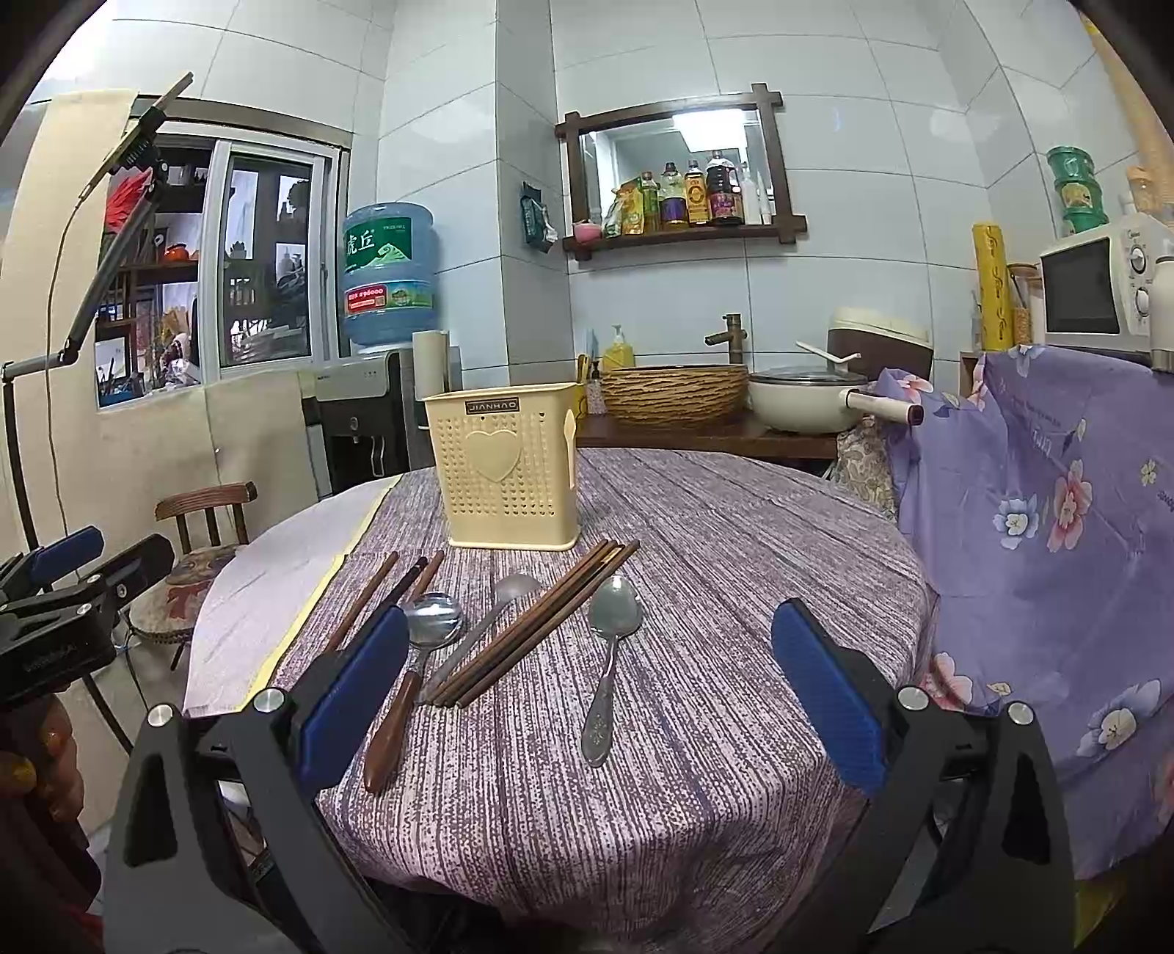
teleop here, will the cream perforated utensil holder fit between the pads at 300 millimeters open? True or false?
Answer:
True.
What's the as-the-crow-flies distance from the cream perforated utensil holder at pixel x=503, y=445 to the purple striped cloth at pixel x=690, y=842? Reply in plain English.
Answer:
About 345 millimeters.
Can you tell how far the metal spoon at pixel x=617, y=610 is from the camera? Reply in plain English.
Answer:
294 millimeters or so.
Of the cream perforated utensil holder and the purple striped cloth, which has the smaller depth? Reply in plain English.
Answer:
The purple striped cloth.
